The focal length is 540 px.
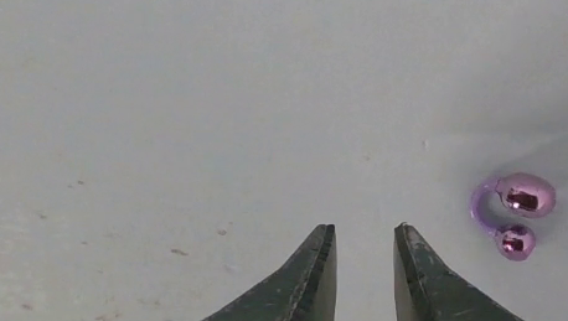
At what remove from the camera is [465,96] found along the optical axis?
0.563 feet

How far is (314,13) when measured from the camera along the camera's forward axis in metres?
0.177

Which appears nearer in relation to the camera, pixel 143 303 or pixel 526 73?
pixel 526 73

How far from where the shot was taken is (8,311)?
21.3 cm

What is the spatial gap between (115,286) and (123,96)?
0.069 meters

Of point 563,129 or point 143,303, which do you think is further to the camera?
point 143,303

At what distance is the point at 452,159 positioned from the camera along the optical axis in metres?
0.175

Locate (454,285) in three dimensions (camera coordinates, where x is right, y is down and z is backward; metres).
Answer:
(0.031, 0.023, -0.093)

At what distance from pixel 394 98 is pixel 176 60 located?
7.4 cm

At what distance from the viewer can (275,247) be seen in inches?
7.52

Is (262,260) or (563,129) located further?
(262,260)

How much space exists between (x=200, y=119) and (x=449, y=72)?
8.6cm

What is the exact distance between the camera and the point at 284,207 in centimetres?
18.8

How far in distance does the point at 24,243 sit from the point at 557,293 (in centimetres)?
19.3

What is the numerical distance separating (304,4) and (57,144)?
0.099 metres

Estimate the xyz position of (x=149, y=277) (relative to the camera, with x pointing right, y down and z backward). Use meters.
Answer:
(-0.048, 0.042, -0.201)

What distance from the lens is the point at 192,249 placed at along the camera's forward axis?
197 millimetres

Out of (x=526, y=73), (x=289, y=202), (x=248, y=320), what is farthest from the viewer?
(x=289, y=202)

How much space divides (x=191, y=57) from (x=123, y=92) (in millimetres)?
27

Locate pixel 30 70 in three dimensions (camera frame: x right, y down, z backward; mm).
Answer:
(-85, -31, -198)

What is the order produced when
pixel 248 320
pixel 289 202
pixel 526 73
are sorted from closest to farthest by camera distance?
pixel 248 320
pixel 526 73
pixel 289 202

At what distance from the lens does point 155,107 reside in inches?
7.54

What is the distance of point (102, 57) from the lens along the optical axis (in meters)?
0.192
